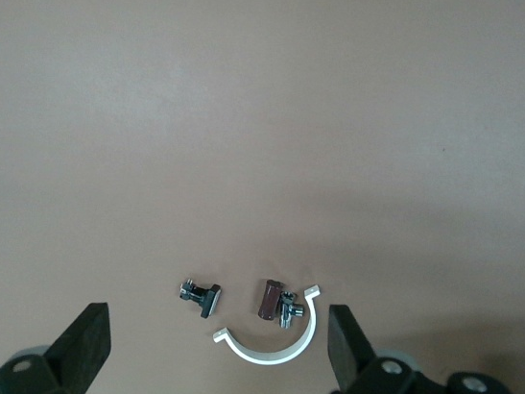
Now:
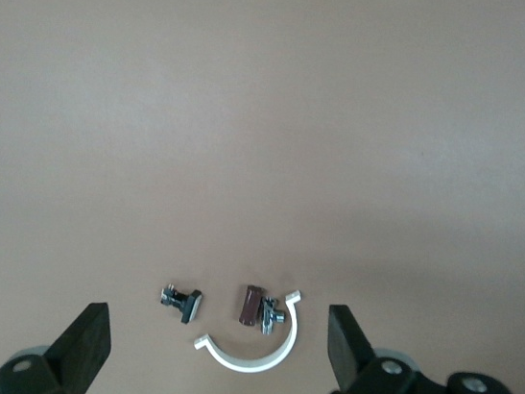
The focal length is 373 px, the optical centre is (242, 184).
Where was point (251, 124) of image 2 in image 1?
[272, 118]
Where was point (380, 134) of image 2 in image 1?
[402, 129]
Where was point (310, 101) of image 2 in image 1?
[332, 95]
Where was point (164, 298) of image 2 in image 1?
[183, 292]
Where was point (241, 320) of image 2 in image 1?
[260, 314]
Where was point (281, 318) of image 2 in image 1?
[300, 312]
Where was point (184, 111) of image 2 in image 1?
[204, 105]
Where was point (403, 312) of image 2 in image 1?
[421, 306]
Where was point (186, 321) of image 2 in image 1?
[206, 315]
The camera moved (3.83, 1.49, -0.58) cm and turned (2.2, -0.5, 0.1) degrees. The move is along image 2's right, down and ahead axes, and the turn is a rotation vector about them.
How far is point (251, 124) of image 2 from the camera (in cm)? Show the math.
Same point in image 1: (272, 118)
Lens distortion: small
Without the rotation = (272, 118) rotated by (-2.2, 0.5, -0.1) degrees = (275, 133)
Disparity in x = 275 - 251 = 24 px
Pixels from centre = 275 - 242 = 33 px
Depth = (focal length * move right - pixels from centre * move ahead) / disparity = (373 * 3.83 - 33 * (-0.58)) / 24 = (1428.59 - (-19.14)) / 24 = 1447.73 / 24 = 60.3 cm
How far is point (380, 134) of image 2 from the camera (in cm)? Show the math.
Same point in image 1: (402, 129)
Lens distortion: small
Without the rotation = (402, 129) rotated by (-2.2, 0.5, -0.1) degrees = (405, 143)
Disparity in x = 405 - 380 = 25 px
Pixels from centre = 405 - 242 = 163 px
Depth = (focal length * move right - pixels from centre * move ahead) / disparity = (373 * 3.83 - 163 * (-0.58)) / 25 = (1428.59 - (-94.54)) / 25 = 1523.13 / 25 = 60.9 cm
